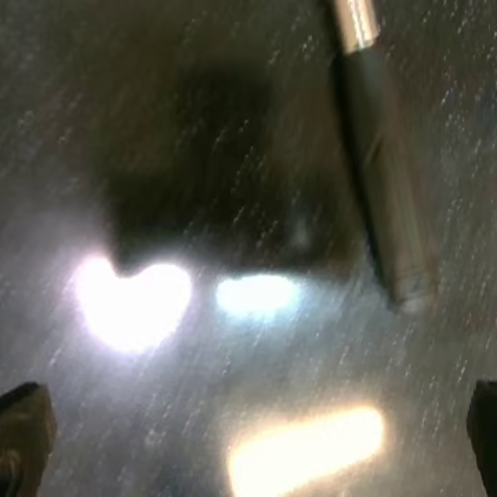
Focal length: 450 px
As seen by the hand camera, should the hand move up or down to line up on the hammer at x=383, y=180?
Up

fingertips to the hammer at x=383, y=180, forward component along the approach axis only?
5.5 cm

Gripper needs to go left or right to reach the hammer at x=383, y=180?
Right

